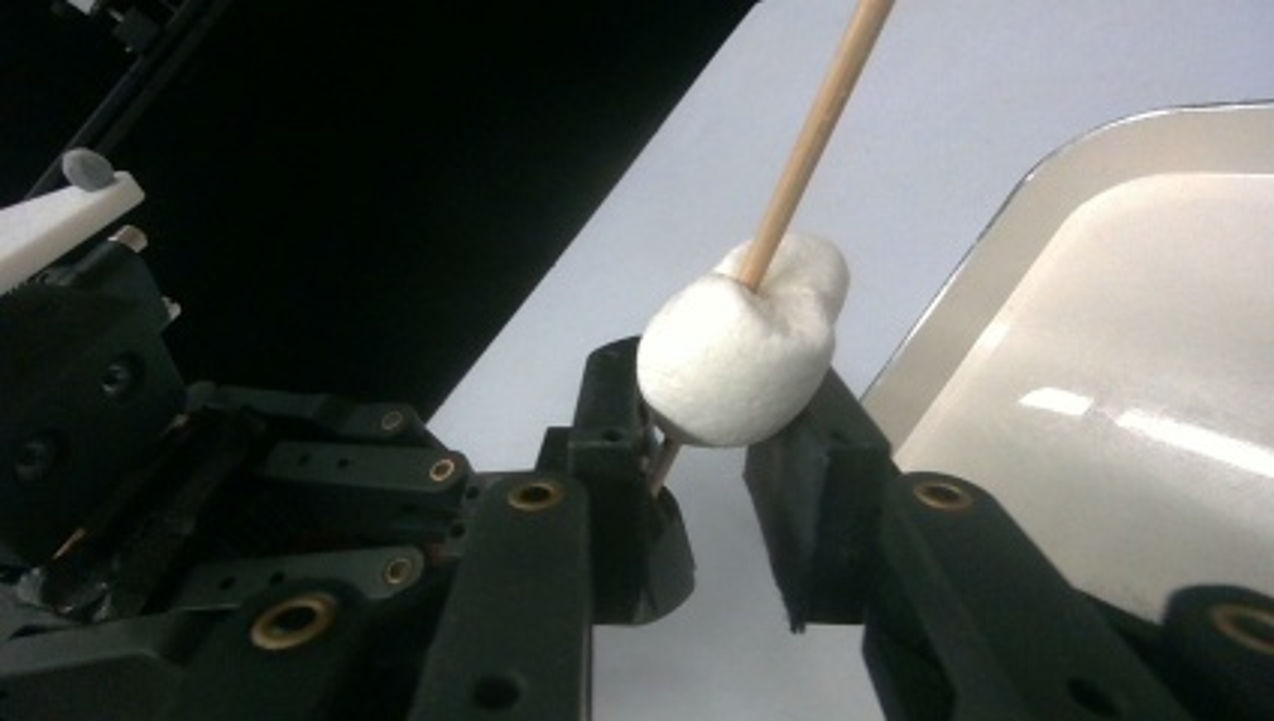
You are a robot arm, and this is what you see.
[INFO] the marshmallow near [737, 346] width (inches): 0.8
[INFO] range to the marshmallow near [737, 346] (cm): 7.9
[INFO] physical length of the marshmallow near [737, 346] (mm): 32
